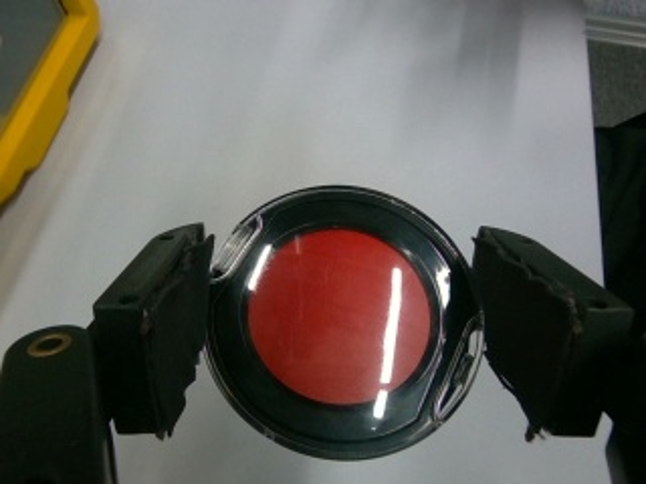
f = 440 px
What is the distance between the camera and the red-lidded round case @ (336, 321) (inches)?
3.4 in.
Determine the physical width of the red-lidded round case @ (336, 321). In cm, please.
5.2 cm.
